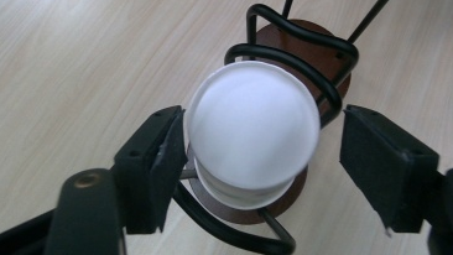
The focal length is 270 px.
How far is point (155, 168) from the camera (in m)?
0.07
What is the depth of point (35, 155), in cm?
24.7
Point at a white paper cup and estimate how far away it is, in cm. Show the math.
Position in the image: (253, 115)
Edges: (197, 92), (299, 172)
Apparent size = √((299 - 197)² + (172 - 92)²) = 130 px
Actual size ≈ 4.5 cm
Distance = focal length × actual size / apparent size = 270 × 4.5 / 130 = 9.3 cm
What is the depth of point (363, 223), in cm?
23.1
